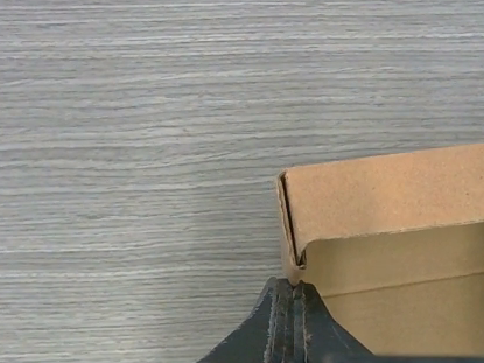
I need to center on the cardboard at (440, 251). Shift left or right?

Right.

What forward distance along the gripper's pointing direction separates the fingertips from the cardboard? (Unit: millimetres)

Around 40 millimeters.

